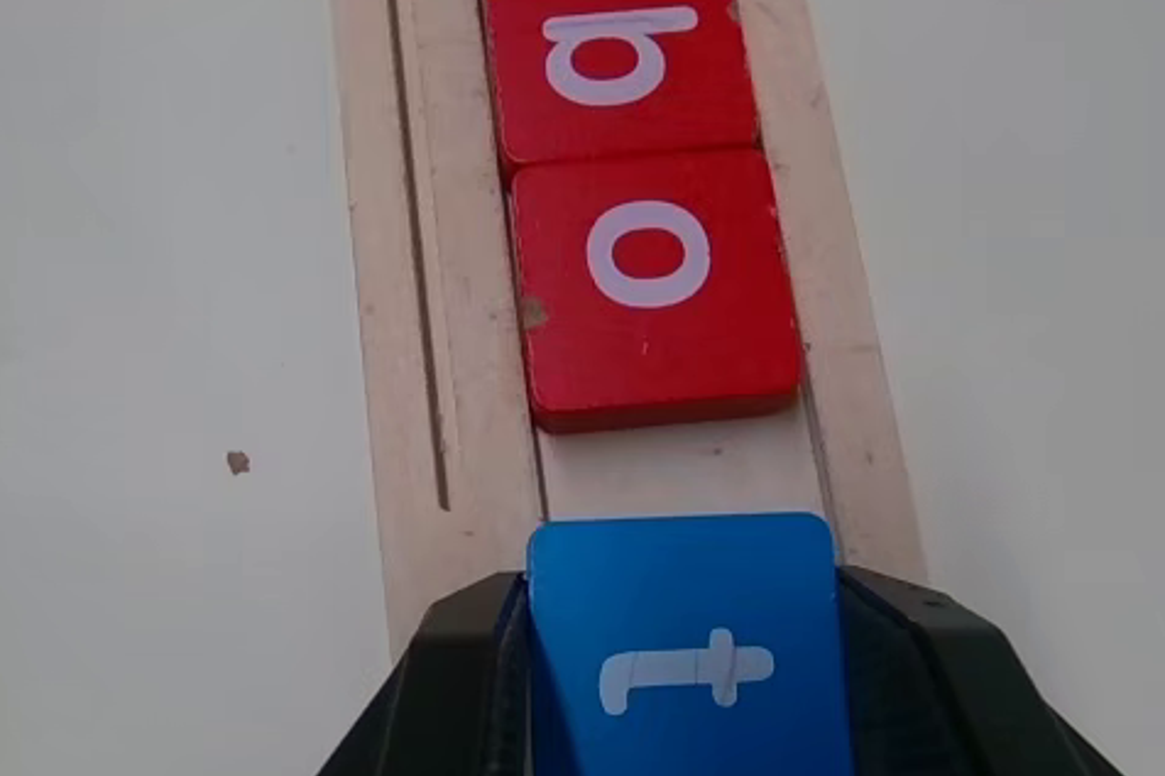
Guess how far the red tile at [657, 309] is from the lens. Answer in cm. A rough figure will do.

11

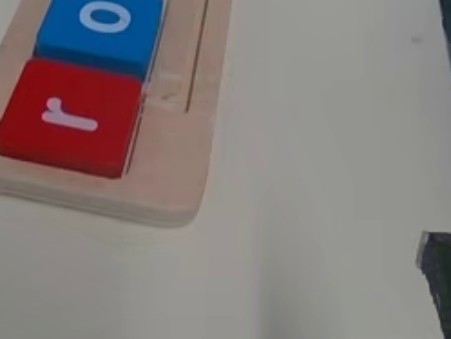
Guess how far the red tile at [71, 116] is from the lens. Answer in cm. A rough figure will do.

18

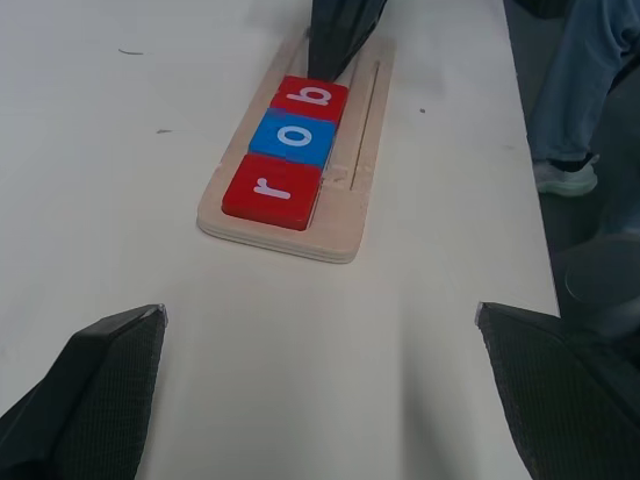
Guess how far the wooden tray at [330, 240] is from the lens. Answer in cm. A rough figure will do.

18

